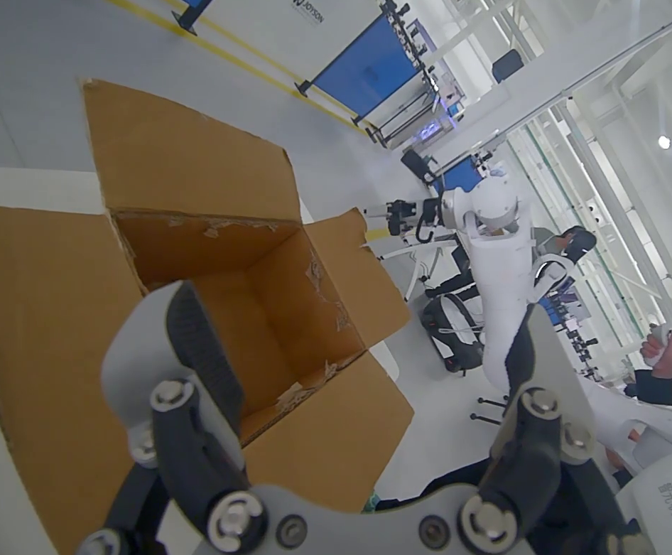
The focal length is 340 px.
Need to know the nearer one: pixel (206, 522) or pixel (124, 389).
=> Pixel (206, 522)
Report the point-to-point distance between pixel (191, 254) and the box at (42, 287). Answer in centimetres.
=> 23cm
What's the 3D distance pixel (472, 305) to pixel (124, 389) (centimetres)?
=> 331cm
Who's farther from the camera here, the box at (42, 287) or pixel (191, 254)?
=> Pixel (191, 254)
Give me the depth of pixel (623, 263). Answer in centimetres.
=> 586cm
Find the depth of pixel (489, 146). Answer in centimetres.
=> 623cm
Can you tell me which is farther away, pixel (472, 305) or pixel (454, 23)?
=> Pixel (454, 23)
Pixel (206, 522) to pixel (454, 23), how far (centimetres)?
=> 798cm
